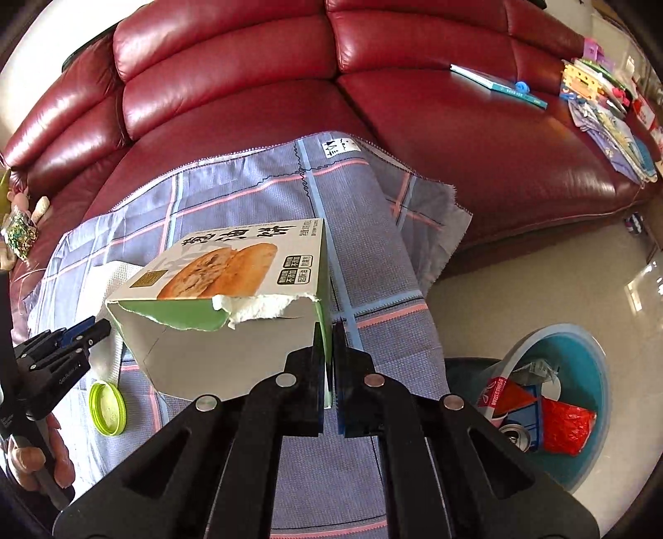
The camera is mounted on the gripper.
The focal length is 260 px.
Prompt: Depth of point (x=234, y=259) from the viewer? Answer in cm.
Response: around 12.3 centimetres

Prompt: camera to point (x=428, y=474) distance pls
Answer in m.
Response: around 0.040 metres

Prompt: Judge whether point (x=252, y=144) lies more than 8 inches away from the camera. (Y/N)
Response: Y

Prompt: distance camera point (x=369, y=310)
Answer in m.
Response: around 0.177 metres

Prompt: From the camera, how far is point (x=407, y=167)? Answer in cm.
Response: around 31.2 centimetres

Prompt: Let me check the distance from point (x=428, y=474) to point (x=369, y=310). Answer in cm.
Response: around 13.8 centimetres

